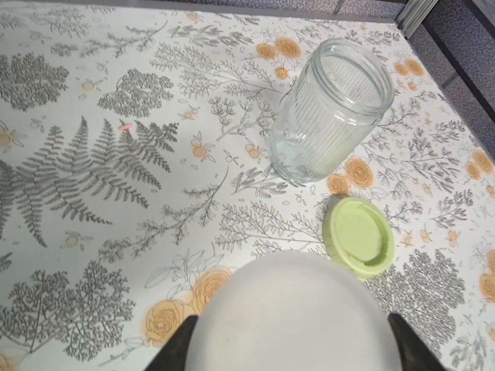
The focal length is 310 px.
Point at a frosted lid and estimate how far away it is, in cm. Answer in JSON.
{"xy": [292, 357], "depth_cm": 7.7}
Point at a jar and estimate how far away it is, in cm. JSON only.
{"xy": [338, 99], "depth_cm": 23.9}
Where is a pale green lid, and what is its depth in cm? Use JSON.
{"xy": [360, 242], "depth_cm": 33.0}
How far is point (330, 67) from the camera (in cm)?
25.3
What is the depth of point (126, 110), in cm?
30.7
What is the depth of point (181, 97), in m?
0.342
